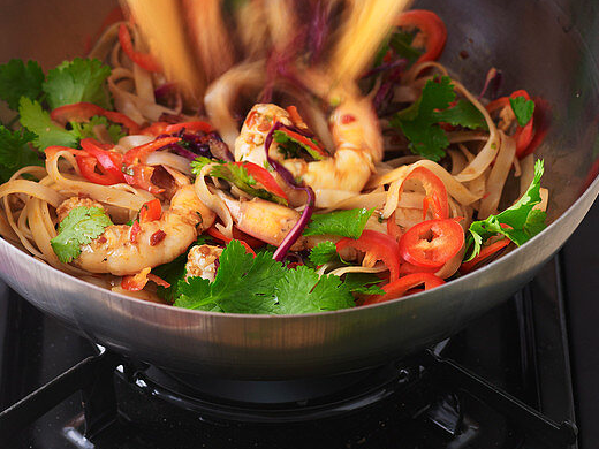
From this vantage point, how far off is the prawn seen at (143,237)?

78.9 centimetres

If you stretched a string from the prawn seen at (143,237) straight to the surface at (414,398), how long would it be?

12.3 centimetres

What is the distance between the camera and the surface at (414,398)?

79.9 centimetres

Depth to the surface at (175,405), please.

79.8 centimetres

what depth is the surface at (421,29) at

90.2 centimetres

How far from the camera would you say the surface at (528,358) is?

81.5 centimetres

